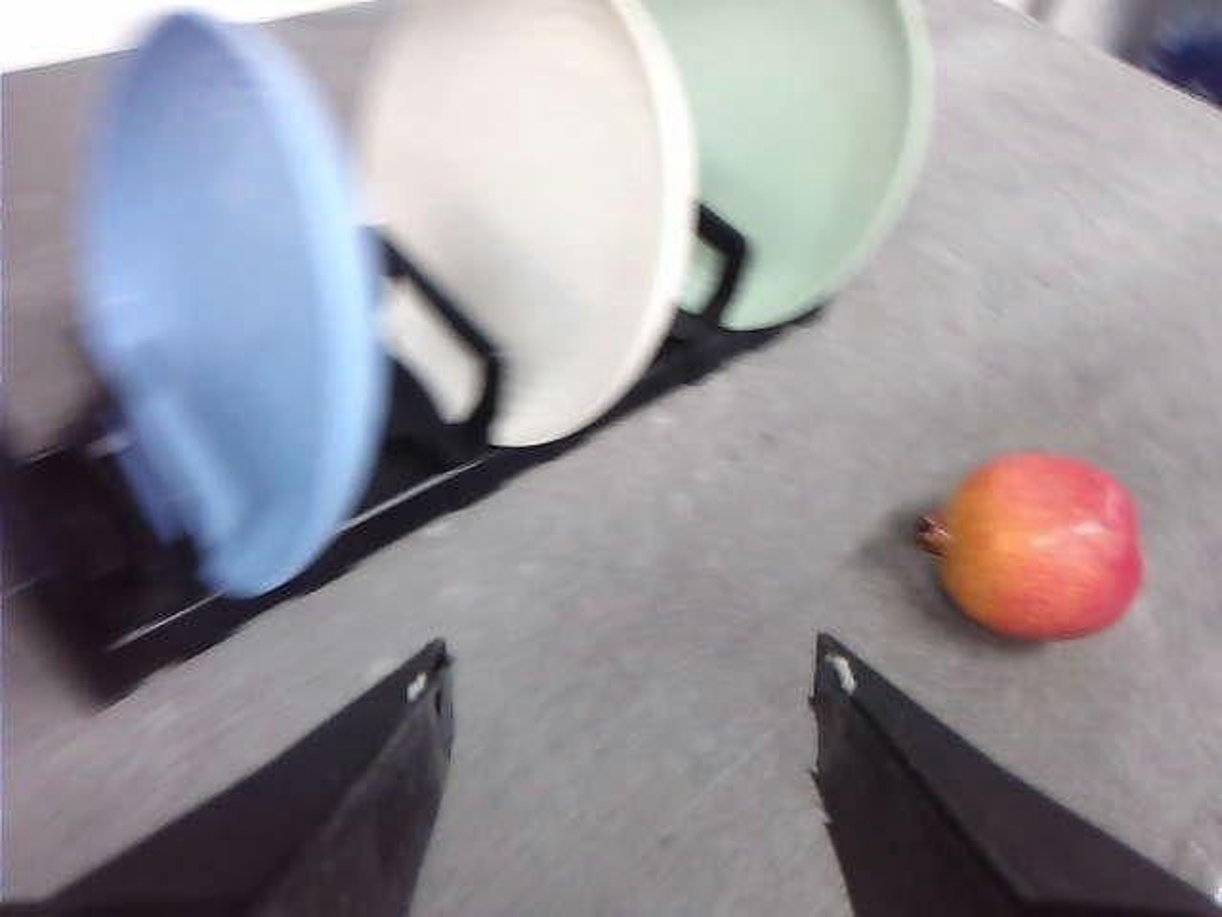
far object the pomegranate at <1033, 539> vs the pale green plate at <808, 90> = pale green plate
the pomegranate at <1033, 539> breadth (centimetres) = 8
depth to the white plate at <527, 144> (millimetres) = 385
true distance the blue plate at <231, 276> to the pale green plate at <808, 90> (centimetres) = 29
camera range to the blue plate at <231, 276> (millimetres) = 338
